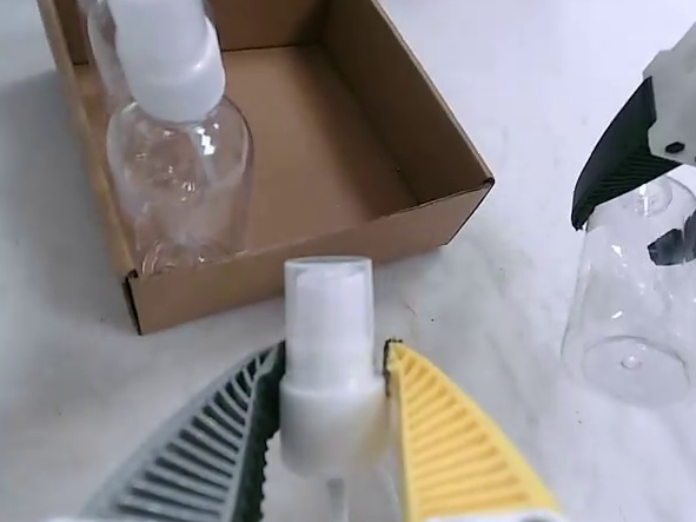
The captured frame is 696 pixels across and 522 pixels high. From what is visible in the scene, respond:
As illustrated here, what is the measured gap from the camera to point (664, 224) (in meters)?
0.192

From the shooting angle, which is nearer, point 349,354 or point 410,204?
point 349,354

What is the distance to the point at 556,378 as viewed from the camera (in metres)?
0.242

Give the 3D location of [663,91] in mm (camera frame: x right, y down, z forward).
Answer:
(101, -54, 172)

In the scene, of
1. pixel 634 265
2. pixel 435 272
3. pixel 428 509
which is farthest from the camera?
pixel 435 272

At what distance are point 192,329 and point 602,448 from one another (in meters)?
0.182

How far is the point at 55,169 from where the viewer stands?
0.805ft

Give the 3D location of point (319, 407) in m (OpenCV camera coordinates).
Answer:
(-0.006, 0.031, 0.112)

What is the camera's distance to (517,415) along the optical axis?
229 mm

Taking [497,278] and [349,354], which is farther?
[497,278]

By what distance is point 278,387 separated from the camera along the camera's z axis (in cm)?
11.9

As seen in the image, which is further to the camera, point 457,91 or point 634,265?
point 457,91

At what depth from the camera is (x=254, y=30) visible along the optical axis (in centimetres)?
30.8

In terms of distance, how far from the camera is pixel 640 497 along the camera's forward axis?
222 millimetres

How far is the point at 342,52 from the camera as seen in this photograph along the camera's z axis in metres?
0.316

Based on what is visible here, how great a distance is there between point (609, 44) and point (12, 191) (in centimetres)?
40.9

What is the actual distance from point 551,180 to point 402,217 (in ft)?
0.447

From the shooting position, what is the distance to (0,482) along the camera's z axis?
6.94 inches

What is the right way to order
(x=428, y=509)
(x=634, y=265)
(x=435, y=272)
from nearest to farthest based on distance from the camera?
(x=428, y=509) < (x=634, y=265) < (x=435, y=272)

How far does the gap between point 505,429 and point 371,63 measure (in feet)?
0.656

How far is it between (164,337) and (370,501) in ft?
0.336

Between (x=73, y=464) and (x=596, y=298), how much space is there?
194mm

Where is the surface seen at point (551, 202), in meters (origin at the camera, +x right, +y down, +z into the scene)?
(0.115, -0.033, 0.301)
